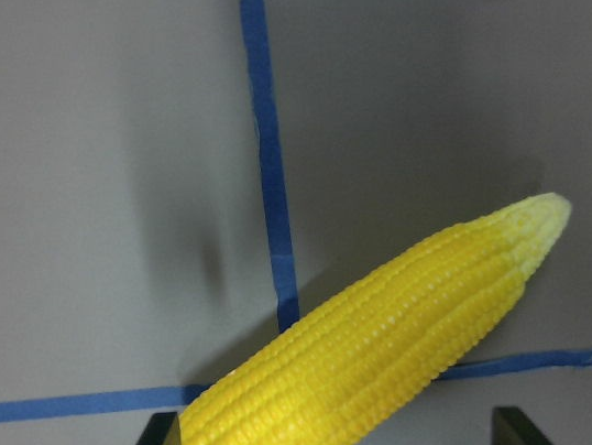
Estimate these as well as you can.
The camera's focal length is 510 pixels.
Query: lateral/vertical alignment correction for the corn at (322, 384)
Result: left 2 millimetres, up 2 millimetres
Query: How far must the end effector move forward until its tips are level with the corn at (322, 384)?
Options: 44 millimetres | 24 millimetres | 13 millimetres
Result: 24 millimetres
